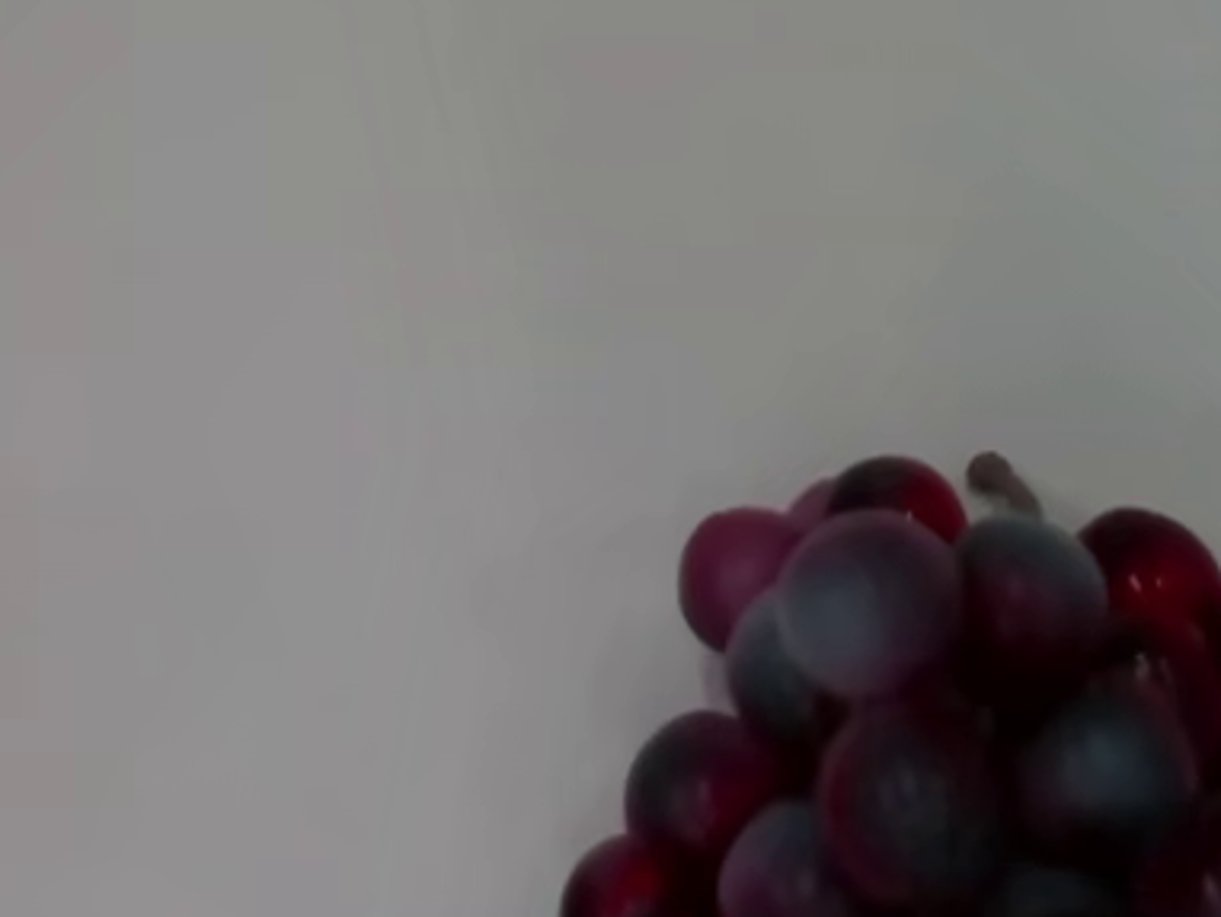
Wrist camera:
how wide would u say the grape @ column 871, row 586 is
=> About 17 millimeters
